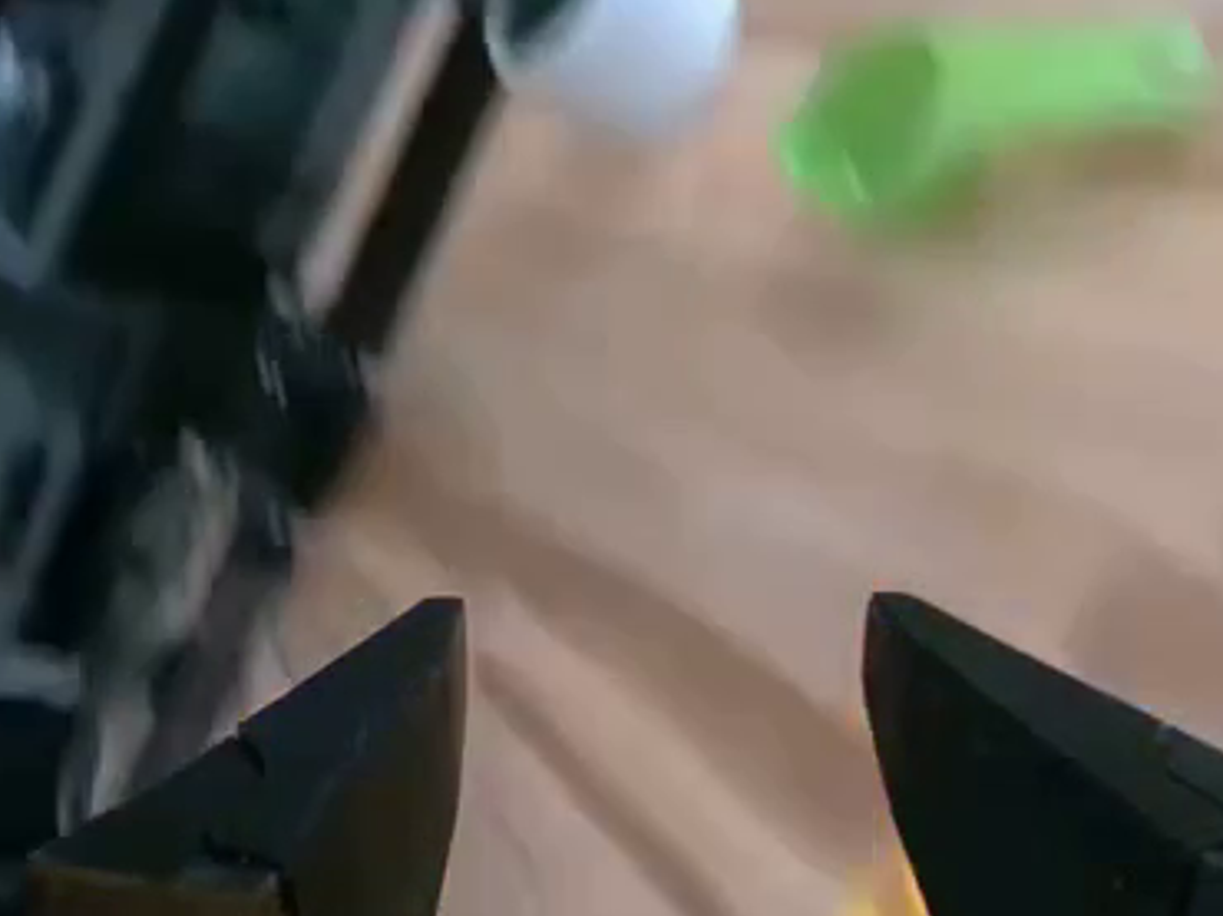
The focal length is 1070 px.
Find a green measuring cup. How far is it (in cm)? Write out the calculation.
Pixel: (933, 94)
Endpoints: (783, 168), (1197, 30)
Apparent span = √((1197 - 783)² + (168 - 30)²) = 436 px
True span ≈ 13.1 cm
Depth = focal length · true span / apparent span = 1070 · 13.1 / 436 = 32.1 cm
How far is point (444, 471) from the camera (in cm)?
56.7
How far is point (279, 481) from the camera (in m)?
0.664
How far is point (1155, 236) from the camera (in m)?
0.303
